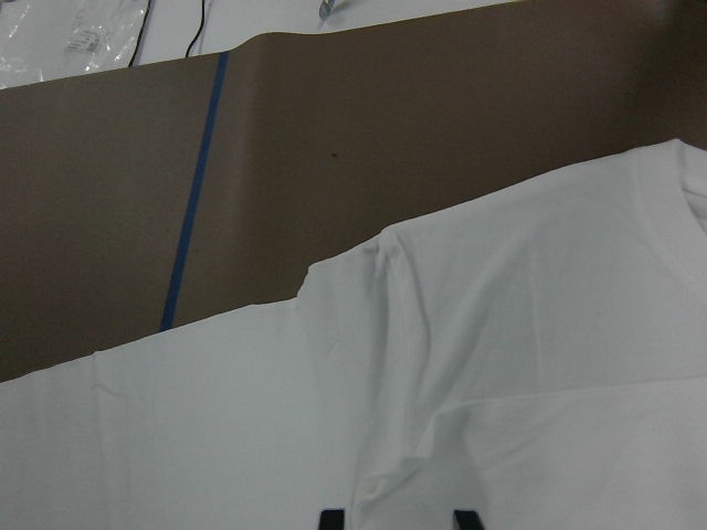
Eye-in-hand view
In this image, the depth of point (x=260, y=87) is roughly 43.0 cm.
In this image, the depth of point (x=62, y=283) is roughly 42.9 cm.
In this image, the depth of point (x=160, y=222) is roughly 41.7 cm.
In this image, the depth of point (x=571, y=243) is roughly 30.6 cm.
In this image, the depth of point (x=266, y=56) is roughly 43.8 cm.
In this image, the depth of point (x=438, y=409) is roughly 29.9 cm.
